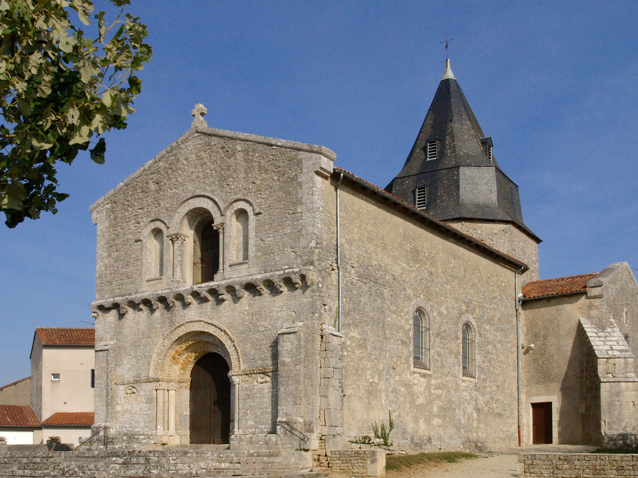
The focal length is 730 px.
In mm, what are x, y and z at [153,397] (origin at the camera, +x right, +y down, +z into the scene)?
(-3838, 3681, 17161)

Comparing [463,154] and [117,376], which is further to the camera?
[463,154]

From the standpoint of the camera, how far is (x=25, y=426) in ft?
105

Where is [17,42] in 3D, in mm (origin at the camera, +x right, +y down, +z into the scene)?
(-2999, -1957, 7295)

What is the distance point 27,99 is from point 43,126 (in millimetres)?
297

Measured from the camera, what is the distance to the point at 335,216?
53.2 feet

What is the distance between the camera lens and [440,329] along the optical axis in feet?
63.8

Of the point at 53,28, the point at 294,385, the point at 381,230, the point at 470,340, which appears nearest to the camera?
the point at 53,28

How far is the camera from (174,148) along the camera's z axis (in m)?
18.3

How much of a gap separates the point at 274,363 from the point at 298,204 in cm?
341

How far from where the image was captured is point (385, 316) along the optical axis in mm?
17314

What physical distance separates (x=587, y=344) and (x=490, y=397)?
3.43m

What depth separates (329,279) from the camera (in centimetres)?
1566

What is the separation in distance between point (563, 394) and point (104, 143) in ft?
61.1

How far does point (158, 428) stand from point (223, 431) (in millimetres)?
1559

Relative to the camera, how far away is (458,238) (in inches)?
818

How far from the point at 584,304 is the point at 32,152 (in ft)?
63.1

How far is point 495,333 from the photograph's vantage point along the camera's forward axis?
22.3m

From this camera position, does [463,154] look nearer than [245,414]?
No

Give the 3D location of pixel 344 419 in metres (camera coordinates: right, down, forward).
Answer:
(0.54, 3.79, 15.43)

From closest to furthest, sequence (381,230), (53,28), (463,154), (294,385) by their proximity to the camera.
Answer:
(53,28) → (294,385) → (381,230) → (463,154)

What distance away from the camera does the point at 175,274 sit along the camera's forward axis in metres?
17.4

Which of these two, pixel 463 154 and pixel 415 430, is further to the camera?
pixel 463 154
